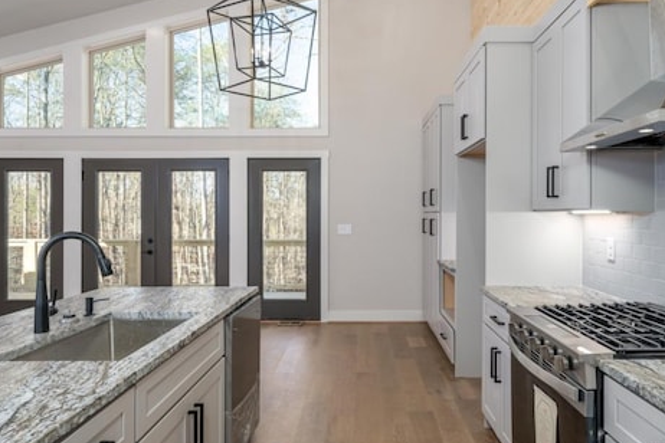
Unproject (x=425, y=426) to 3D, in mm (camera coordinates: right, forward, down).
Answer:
(590, 2869, 1294)

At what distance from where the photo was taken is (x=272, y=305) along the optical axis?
18.5 ft

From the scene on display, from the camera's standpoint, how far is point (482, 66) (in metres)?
2.85

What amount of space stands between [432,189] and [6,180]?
5242mm

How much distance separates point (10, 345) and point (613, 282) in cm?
269

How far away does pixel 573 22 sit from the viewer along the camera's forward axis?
2.20m

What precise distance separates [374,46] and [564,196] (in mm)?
3797

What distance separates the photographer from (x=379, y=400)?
3271 mm

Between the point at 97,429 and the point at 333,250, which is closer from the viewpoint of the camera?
the point at 97,429

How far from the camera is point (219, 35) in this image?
5850mm

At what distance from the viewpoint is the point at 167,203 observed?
5814 mm

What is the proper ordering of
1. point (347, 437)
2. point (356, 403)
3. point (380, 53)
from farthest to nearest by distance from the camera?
1. point (380, 53)
2. point (356, 403)
3. point (347, 437)

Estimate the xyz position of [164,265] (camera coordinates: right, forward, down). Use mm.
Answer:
(-2067, 5820, 544)

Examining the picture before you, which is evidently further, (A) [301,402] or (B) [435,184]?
(B) [435,184]

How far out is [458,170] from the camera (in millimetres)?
3744

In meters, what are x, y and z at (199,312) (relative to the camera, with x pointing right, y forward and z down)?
(-0.59, 2.10, 0.41)

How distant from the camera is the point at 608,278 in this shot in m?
2.45

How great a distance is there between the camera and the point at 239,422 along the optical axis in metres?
2.33

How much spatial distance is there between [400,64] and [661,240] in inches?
159

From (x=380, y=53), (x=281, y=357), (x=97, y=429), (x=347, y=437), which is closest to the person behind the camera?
(x=97, y=429)

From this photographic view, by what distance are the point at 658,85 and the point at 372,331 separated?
394 centimetres

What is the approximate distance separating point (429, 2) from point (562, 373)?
198 inches

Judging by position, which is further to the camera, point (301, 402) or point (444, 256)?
point (444, 256)
